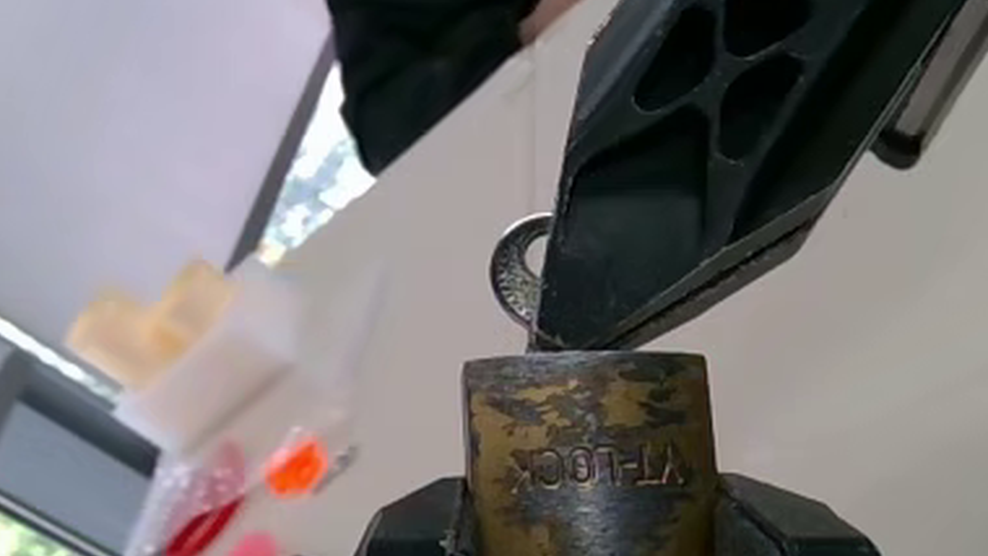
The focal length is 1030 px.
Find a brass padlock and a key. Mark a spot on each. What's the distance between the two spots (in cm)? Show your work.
Brass padlock: pixel (591, 471), depth ~ 10.0 cm
Key: pixel (521, 274), depth ~ 11.2 cm
Offset across the image ~ 2.2 cm
Depth offset = 11.2 - 10.0 = 1.2 cm
Total distance = sqrt(offset across the image**2 + depth offset**2) = sqrt(2.2**2 + 1.2**2) = 2.5 cm
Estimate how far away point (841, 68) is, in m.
0.099
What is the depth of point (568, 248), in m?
0.106
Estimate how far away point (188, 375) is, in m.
0.684
